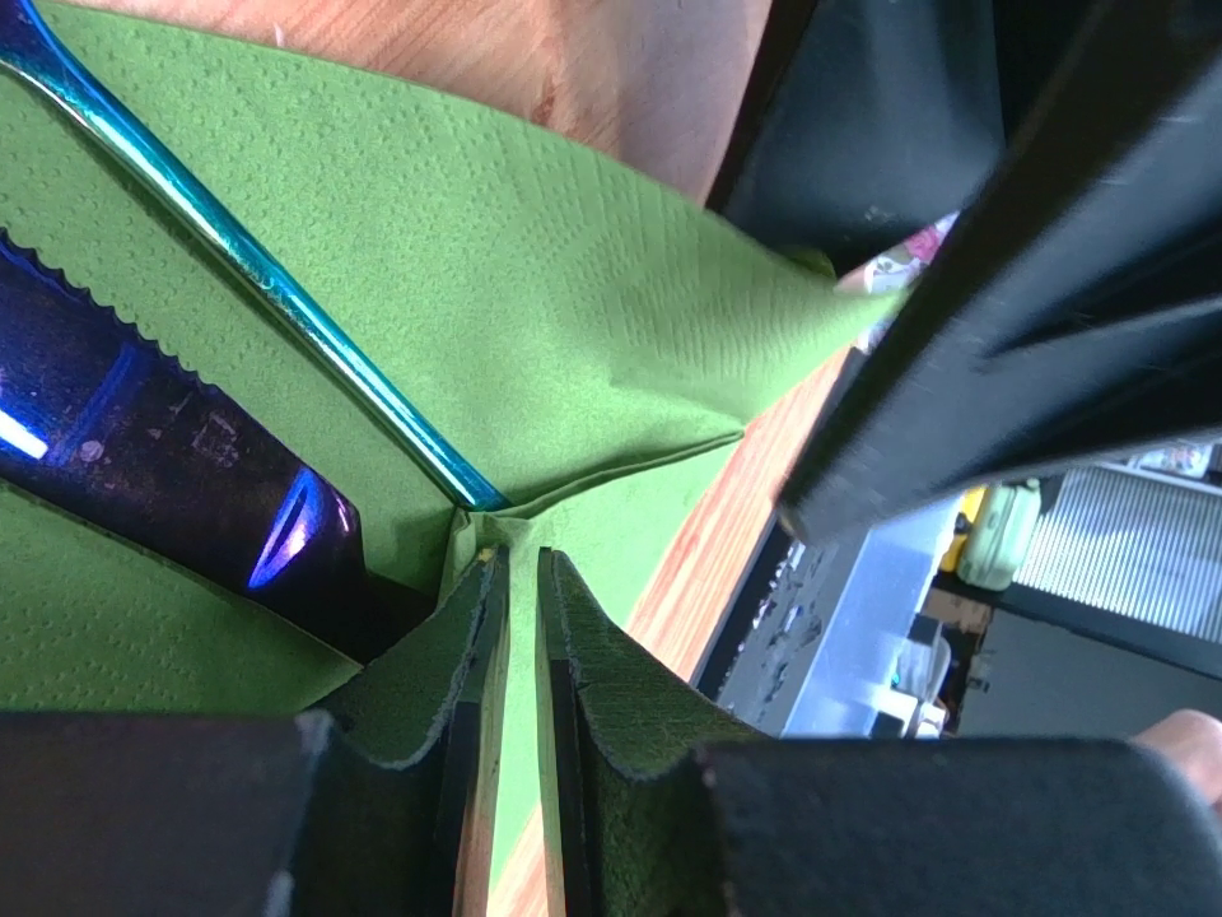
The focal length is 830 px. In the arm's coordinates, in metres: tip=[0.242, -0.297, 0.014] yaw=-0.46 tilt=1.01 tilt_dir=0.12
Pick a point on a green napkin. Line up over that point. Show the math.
Green napkin: at (582, 322)
Spot straight below the gripper: (482, 557)
Error right in the image: about 0.026 m
Error up in the image: about 0.040 m
Image right, in the arm's axes = (cos(yaw), sin(yaw)) = (cos(-0.46), sin(-0.46)) = (0.896, -0.444)
Image up, in the arm's axes = (-sin(yaw), cos(yaw)) = (0.444, 0.896)
Move = error right * image right + error up * image up = 0.026 * (0.896, -0.444) + 0.040 * (0.444, 0.896) = (0.041, 0.024) m
New position = tip + move = (0.242, -0.297) + (0.041, 0.024) = (0.283, -0.273) m
Length of the move = sqrt(0.041^2 + 0.024^2) = 0.048 m
Lined up already (within 0.02 m)? 0.048 >= 0.02, so no
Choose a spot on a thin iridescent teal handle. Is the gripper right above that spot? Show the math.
Thin iridescent teal handle: at (38, 59)
Spot straight below the gripper: (482, 557)
Error right in the image: about -0.066 m
Error up in the image: about 0.080 m
Image right, in the arm's axes = (cos(yaw), sin(yaw)) = (cos(-0.46), sin(-0.46)) = (0.896, -0.444)
Image up, in the arm's axes = (-sin(yaw), cos(yaw)) = (0.444, 0.896)
Move = error right * image right + error up * image up = -0.066 * (0.896, -0.444) + 0.080 * (0.444, 0.896) = (-0.024, 0.101) m
New position = tip + move = (0.242, -0.297) + (-0.024, 0.101) = (0.218, -0.196) m
Length of the move = sqrt((-0.024)^2 + 0.101^2) = 0.104 m
Lined up (within 0.02 m)? 0.104 >= 0.02, so no
